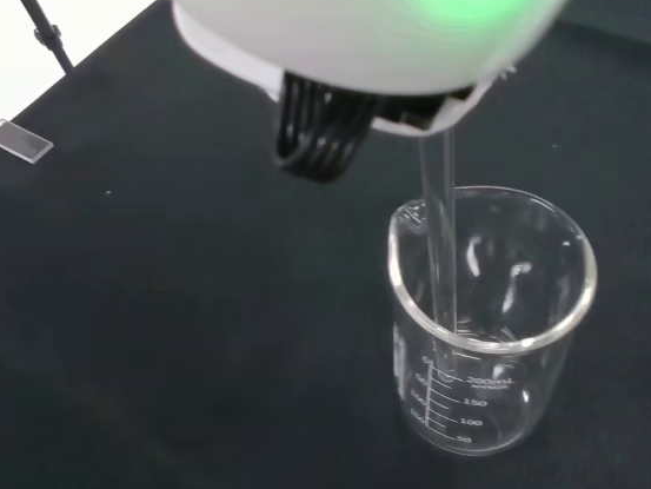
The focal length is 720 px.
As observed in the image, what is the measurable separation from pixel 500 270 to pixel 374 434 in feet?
0.300

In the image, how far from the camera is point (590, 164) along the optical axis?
39.4 centimetres

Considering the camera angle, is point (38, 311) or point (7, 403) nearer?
point (7, 403)

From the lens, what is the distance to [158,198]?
40.9 centimetres

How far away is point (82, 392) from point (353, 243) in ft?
0.498

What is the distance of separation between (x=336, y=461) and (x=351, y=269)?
10.1 centimetres

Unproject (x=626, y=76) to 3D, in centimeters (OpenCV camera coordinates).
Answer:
(17.8, -10.0, 43.3)

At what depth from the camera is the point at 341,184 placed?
0.402 metres

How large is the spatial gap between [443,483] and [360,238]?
13.4cm

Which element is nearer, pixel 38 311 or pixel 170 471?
pixel 170 471

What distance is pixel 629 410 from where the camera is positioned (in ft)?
1.011

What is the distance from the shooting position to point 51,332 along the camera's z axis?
0.359m

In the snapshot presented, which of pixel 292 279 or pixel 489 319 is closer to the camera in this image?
pixel 489 319

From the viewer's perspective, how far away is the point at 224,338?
34.8 cm

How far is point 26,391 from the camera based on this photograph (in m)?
0.340

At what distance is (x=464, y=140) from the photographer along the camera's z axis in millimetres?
414

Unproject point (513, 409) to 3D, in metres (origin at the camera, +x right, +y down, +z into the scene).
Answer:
(0.069, 0.061, 0.266)

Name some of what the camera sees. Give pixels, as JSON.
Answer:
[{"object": "glass rod", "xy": [442, 237]}, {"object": "clear glass beaker", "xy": [491, 317]}]
